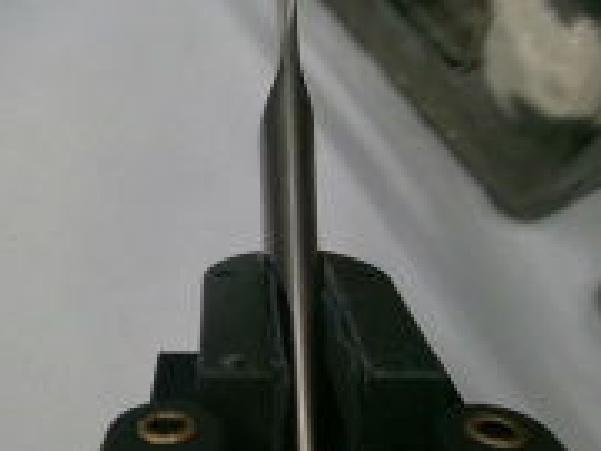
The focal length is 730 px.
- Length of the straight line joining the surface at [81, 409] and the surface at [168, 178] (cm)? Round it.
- roughly 8 cm
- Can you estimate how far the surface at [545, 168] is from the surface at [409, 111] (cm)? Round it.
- roughly 5 cm
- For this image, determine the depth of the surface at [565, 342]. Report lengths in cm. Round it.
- roughly 20 cm
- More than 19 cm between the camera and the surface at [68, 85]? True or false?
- true
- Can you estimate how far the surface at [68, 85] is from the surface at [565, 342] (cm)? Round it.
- roughly 17 cm
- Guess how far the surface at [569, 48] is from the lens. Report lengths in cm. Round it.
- roughly 17 cm
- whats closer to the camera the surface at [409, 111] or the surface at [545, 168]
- the surface at [545, 168]
